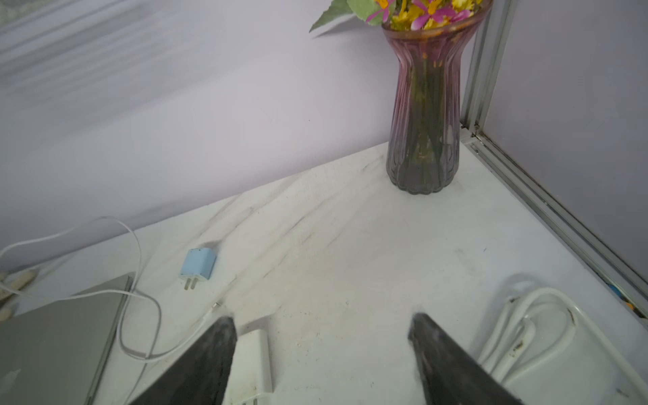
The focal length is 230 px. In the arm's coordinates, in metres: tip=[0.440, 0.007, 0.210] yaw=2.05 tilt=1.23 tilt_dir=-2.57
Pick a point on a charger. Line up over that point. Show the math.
Charger: at (252, 361)
Going straight down, the gripper lands at: (368, 387)
Gap right in the image ≈ -0.131 m
Gap up in the image ≈ 0.024 m
Image right, in the arm's axes = (cos(yaw), sin(yaw)) = (cos(2.05), sin(2.05)) = (-0.461, 0.887)
Image up, in the arm's axes = (-sin(yaw), cos(yaw)) = (-0.887, -0.461)
Move = gap right × image right + gap up × image up = -0.131 × (-0.461, 0.887) + 0.024 × (-0.887, -0.461) = (0.039, -0.127) m
Target = tip + move = (0.440, 0.007) + (0.039, -0.127) = (0.479, -0.120) m
Length of the move = √(0.039² + (-0.127)²) = 0.133 m
Already lined up (within 0.02 m)? 0.133 ≥ 0.02, so no
